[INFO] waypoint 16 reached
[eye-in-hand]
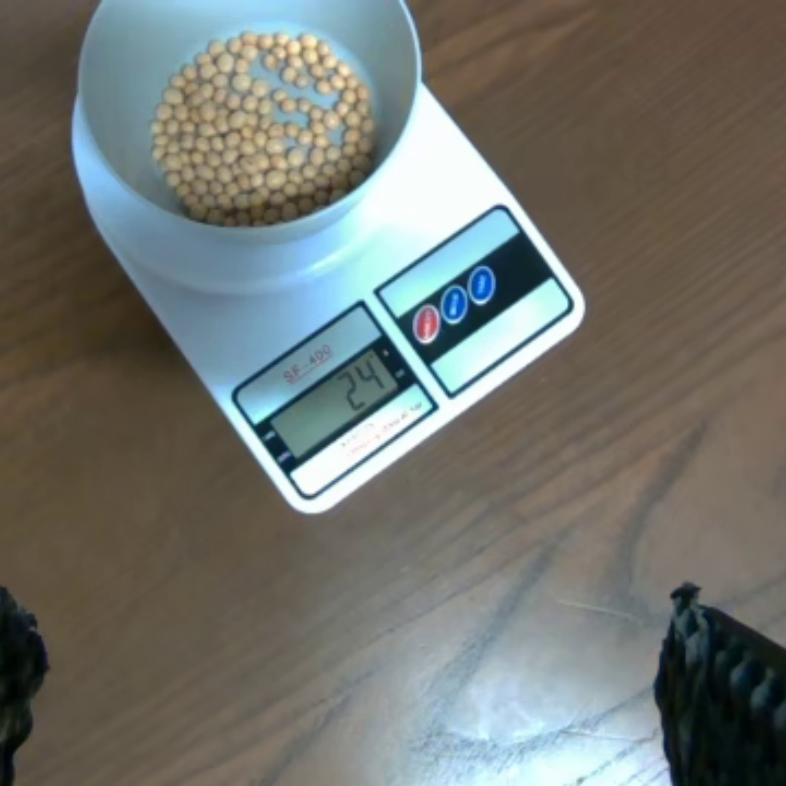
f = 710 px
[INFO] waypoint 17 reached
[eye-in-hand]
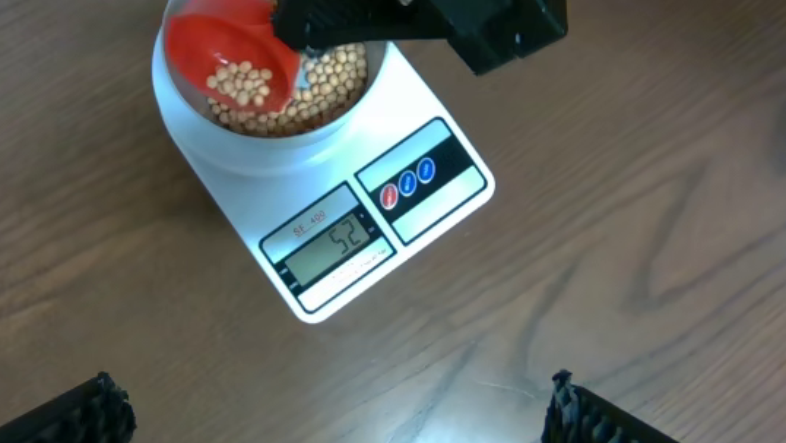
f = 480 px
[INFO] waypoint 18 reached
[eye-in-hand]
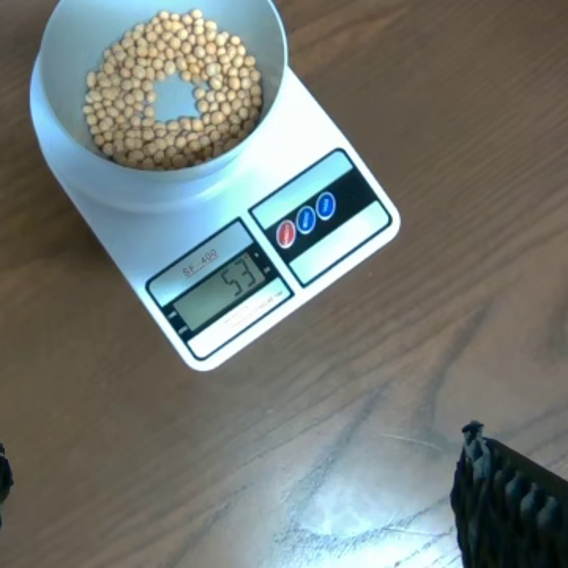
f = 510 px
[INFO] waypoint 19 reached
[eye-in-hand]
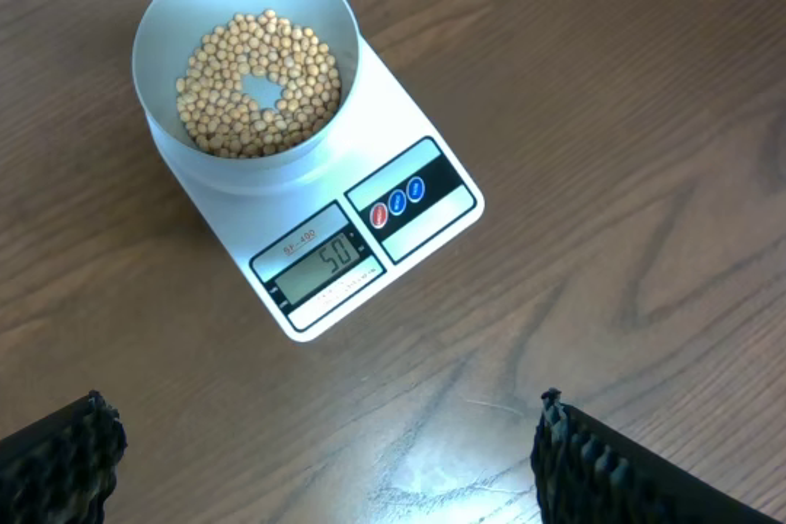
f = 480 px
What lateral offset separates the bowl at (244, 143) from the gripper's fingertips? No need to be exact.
5 centimetres to the left
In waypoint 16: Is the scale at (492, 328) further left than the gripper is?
No
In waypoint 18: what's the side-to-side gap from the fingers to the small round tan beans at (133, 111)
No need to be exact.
6 centimetres to the left
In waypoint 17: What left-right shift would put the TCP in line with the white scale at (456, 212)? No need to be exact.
7 centimetres to the right
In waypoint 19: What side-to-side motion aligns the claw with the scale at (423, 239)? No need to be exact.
6 centimetres to the right
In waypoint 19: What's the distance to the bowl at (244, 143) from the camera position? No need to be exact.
About 27 centimetres
